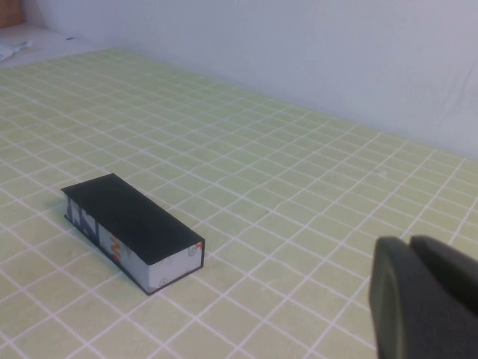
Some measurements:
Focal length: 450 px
Do you know how wide the case is (cm)? Number only.
7.3

